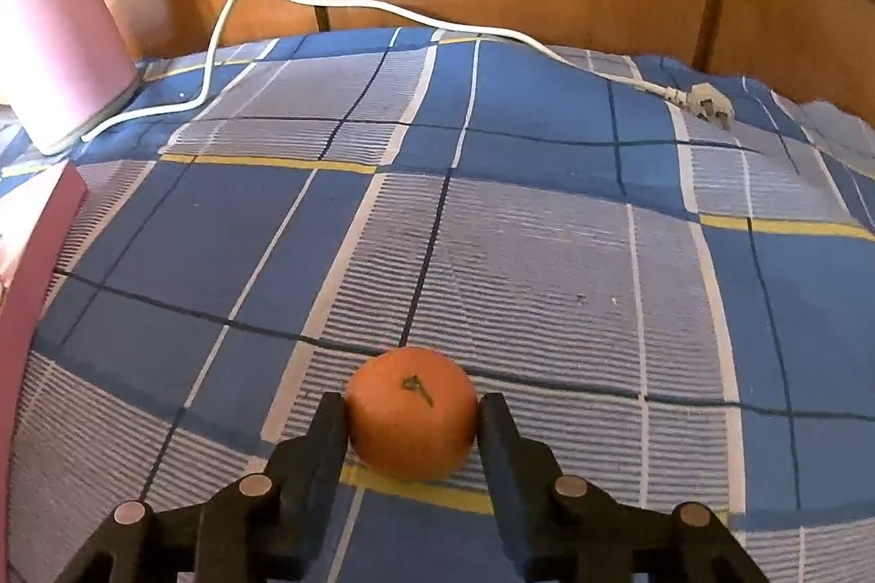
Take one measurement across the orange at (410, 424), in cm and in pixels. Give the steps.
True size ≈ 3.8 cm
Endpoints: (410, 346), (410, 480)
Size in the image = 480 - 346 = 134 px
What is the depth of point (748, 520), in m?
0.101
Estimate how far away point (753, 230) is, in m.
0.178
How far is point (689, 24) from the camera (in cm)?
28.2
